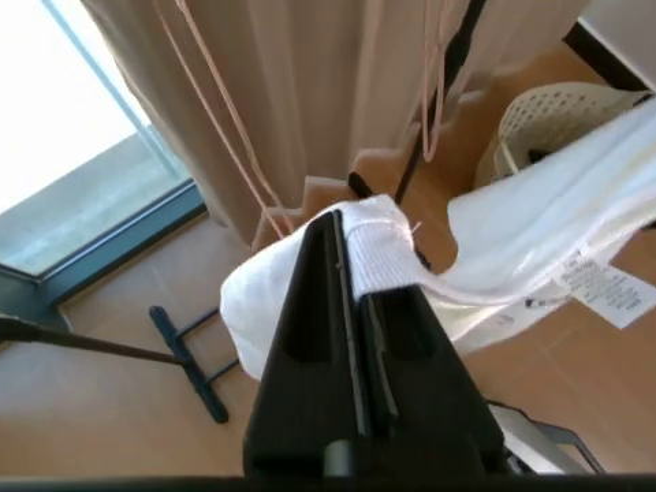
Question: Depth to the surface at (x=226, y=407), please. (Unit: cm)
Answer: Estimated at 123.2 cm.

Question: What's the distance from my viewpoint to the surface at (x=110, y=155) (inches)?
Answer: Maybe 42.7 in.

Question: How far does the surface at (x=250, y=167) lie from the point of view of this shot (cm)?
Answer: That's 105.9 cm.

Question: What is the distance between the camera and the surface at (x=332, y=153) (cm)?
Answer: Close to 127.4 cm.

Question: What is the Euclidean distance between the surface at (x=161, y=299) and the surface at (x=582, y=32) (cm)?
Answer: roughly 165.3 cm

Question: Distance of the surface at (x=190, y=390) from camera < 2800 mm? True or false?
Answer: True

